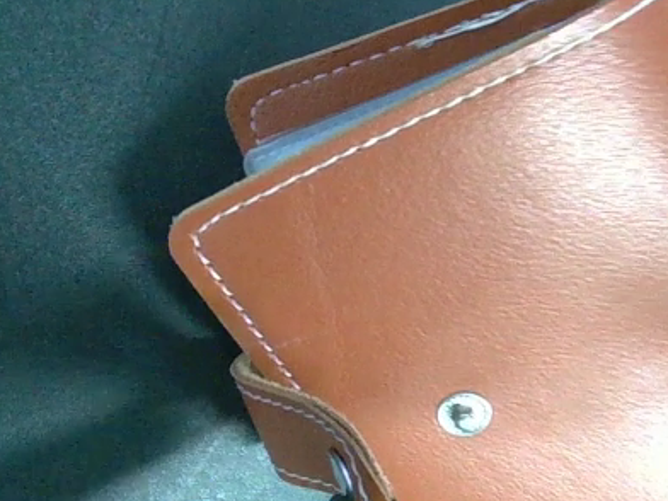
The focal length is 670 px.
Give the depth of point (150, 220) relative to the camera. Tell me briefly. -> Point (150, 220) sits about 4.2 inches away.
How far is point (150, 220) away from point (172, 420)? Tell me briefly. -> I get 1.3 inches.
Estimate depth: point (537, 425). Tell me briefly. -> 4.3 inches.
